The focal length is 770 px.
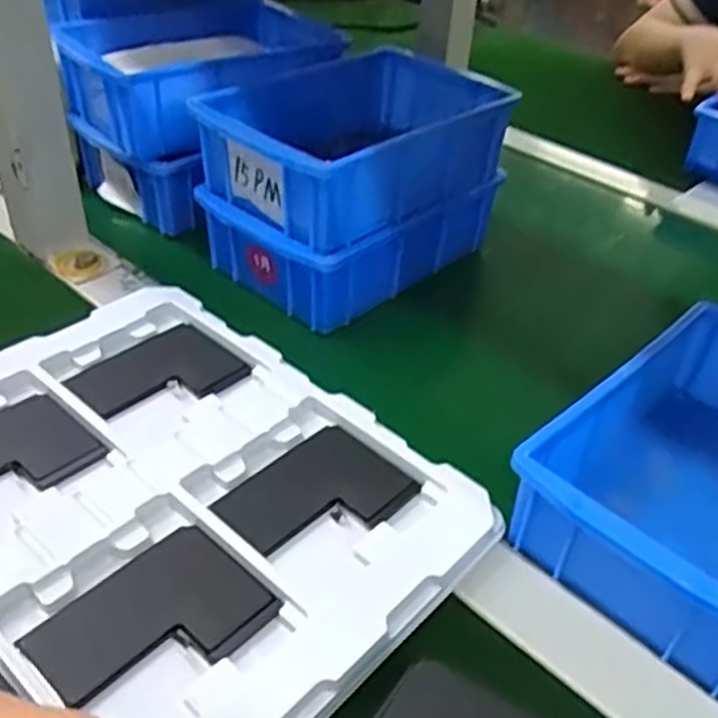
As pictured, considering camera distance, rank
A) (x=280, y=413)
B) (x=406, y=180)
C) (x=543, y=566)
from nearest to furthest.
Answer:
(x=543, y=566) → (x=280, y=413) → (x=406, y=180)

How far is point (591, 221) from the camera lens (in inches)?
25.76

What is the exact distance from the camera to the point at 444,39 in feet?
2.526

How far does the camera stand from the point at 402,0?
1.165 meters

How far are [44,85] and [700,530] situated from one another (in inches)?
25.87

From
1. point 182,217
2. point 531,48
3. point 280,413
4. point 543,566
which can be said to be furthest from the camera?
point 531,48

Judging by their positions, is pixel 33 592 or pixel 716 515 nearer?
pixel 33 592

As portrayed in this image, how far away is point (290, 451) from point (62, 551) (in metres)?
0.125

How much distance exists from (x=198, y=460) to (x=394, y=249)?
206 mm

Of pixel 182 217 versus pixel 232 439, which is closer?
pixel 232 439

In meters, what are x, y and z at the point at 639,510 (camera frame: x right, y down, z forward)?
(0.147, 0.080, 0.401)

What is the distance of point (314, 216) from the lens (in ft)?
1.523

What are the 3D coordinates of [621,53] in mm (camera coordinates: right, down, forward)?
(333, -387, 977)

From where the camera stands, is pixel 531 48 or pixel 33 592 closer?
pixel 33 592

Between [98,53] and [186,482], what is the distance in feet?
1.259

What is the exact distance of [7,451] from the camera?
0.397 m

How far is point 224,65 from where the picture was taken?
0.562 meters

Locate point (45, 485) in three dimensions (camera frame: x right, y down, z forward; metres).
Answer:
(-0.159, 0.064, 0.387)

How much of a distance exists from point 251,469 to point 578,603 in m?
0.176

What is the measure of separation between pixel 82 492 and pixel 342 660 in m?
0.155

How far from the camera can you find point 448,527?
1.215 feet

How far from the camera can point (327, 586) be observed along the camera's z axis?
1.136 feet

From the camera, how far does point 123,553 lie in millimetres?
354
